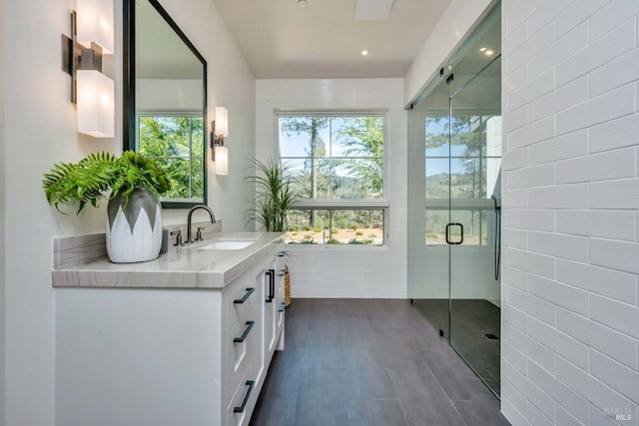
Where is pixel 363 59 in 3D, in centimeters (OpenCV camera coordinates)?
(48, -167, 341)

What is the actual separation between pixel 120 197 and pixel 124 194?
0.15 feet

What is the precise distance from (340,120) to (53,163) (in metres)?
3.29

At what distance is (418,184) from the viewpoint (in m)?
3.50

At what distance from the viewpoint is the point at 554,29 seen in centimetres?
132

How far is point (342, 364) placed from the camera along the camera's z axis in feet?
7.40

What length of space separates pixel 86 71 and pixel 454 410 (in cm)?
240

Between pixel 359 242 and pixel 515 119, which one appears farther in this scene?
pixel 359 242

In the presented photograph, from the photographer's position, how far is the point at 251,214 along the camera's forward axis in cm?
368

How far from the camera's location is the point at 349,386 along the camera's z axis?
1.98 metres

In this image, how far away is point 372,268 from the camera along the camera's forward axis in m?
3.90

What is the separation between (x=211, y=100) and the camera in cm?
249

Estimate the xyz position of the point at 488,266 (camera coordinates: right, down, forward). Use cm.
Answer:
(112, 36, 208)

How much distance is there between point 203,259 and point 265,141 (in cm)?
284

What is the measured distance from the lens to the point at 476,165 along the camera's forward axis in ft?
7.24

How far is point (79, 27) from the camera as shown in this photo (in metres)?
1.18

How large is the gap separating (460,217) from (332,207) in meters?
1.74

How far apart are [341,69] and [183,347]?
11.2ft

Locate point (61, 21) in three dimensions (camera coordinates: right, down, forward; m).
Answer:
(-0.94, -0.69, 1.14)

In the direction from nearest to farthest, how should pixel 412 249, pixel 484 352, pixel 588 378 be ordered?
1. pixel 588 378
2. pixel 484 352
3. pixel 412 249

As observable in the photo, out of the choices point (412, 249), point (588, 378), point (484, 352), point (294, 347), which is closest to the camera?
point (588, 378)

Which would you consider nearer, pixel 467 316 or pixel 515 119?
pixel 515 119

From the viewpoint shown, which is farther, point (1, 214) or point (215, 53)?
point (215, 53)
